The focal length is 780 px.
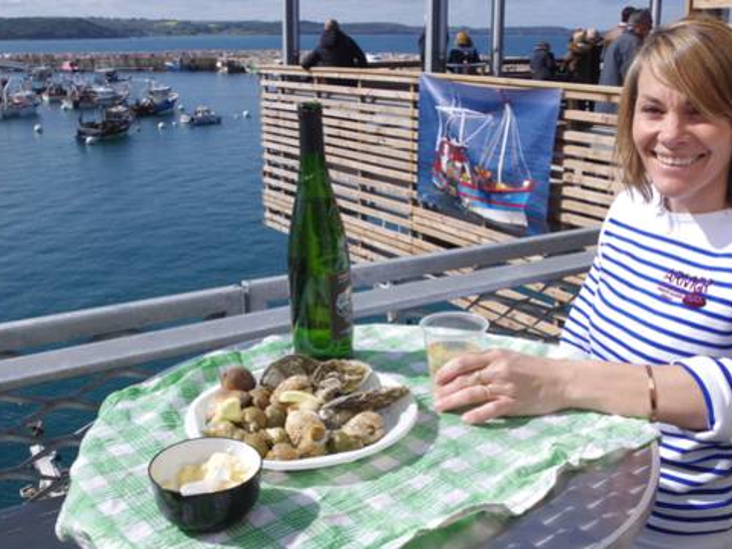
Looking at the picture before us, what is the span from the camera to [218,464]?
43.0 inches

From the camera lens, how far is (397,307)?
73.6 inches

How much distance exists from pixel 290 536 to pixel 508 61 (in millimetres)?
17978

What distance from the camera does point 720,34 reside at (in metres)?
1.42

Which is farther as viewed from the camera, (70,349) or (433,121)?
(433,121)

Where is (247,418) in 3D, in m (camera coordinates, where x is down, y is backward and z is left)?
(0.23, -1.24, 0.19)

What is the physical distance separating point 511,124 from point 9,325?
7.79 metres

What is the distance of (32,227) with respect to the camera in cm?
3441

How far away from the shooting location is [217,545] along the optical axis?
3.23 ft

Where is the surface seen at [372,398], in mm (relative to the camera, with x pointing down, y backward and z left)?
(210, -1318, -11)

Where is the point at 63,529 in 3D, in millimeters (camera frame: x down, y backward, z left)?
(357, -1083, 423)

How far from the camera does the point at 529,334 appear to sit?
9.16ft

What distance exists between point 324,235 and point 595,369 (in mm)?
620

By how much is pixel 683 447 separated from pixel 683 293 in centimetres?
29

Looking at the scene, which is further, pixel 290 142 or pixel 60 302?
pixel 60 302

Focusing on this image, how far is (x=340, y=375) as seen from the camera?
54.0 inches

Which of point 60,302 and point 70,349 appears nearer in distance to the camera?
point 70,349

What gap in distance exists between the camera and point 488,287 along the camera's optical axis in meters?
2.01

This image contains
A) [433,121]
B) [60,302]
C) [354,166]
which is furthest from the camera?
[60,302]

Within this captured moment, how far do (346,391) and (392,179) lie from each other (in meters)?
10.6

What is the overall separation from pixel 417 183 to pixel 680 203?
31.3 ft

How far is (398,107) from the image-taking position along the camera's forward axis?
10903 mm

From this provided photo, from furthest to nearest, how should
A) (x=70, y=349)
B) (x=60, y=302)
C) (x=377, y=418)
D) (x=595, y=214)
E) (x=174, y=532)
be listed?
(x=60, y=302), (x=595, y=214), (x=70, y=349), (x=377, y=418), (x=174, y=532)
